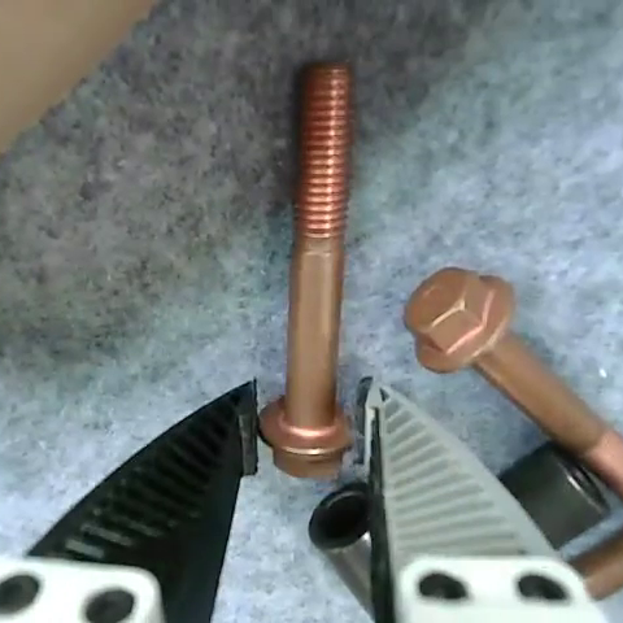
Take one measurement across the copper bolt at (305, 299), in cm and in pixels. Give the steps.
True size: about 7.1 cm
Edge pixels: (304, 476), (308, 68)
Apparent size = sqrt((308 - 304)^2 + (476 - 68)^2) = 408 px
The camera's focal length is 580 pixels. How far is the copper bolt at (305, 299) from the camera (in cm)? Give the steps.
Distance = focal length * true size / apparent size = 580 * 7.1 / 408 = 10.1 cm
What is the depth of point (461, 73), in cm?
9.5
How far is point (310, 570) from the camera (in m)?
0.144
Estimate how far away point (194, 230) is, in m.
0.108
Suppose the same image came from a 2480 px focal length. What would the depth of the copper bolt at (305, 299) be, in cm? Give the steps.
Distance = focal length * true size / apparent size = 2480 * 7.1 / 408 = 43.2 cm
